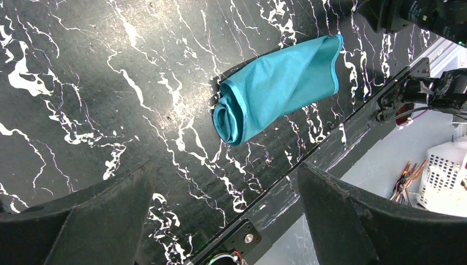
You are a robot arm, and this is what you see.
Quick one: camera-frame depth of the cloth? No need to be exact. Approximately 15 inches
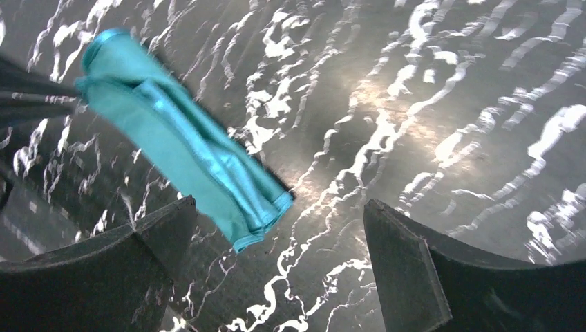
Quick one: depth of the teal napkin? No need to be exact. Approximately 12 inches
